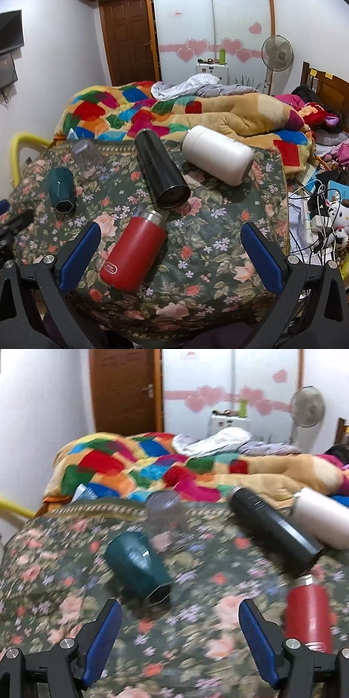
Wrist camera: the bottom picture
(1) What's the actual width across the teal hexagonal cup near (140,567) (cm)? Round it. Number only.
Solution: 6
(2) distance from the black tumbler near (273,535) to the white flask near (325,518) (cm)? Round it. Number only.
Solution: 12
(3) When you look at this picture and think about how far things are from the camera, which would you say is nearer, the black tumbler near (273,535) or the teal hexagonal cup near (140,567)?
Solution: teal hexagonal cup
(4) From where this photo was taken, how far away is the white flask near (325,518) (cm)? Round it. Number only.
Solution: 29
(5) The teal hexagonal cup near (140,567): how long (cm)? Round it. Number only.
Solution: 10
